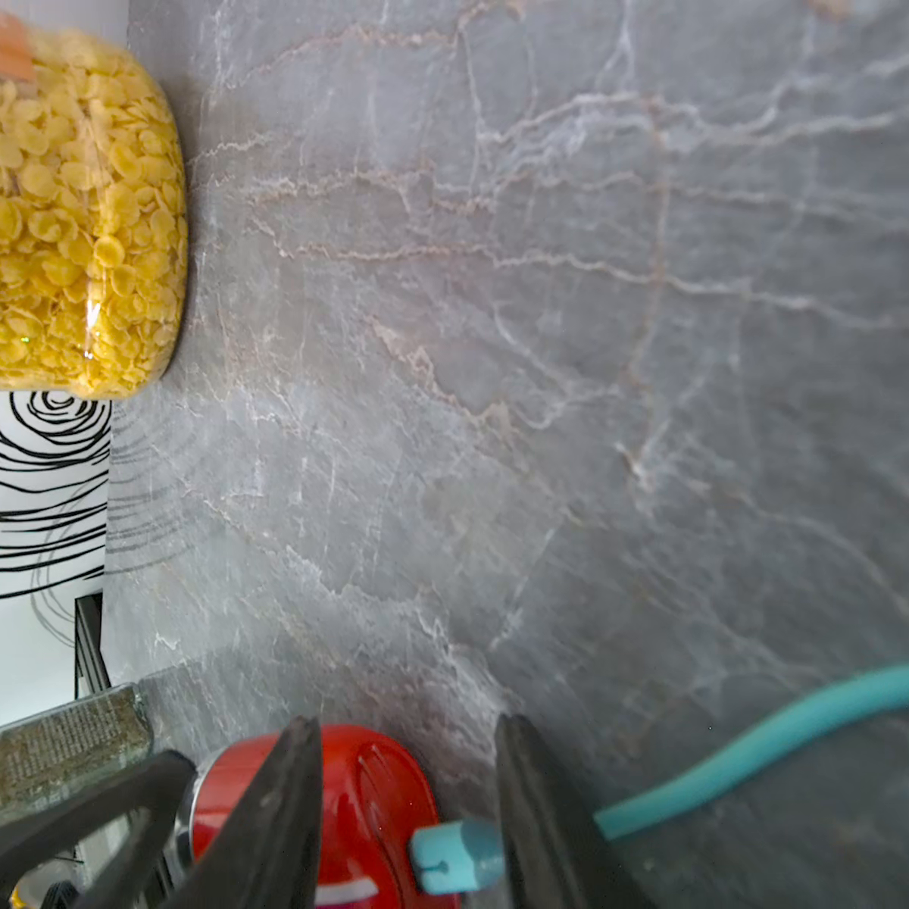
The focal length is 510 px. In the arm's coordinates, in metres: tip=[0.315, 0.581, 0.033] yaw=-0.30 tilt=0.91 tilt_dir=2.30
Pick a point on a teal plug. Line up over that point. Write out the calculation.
Teal plug: pixel (457, 854)
Where the gripper would land: (474, 708)
Offset right in the image ≈ 0.002 m
Offset up in the image ≈ -0.024 m
Image right, in the arm's axes = (cos(yaw), sin(yaw)) = (cos(-0.30), sin(-0.30)) = (0.955, -0.296)
Image up, in the arm's axes = (-sin(yaw), cos(yaw)) = (0.296, 0.955)
Move = offset right × image right + offset up × image up = 0.002 × (0.955, -0.296) + (-0.024) × (0.296, 0.955) = (-0.005, -0.024) m
Goal = tip + move = (0.315, 0.581) + (-0.005, -0.024) = (0.310, 0.557) m
Length of the move = √((-0.005)² + (-0.024)²) = 0.025 m
Already lined up (within 0.02 m)? 0.025 ≥ 0.02, so no
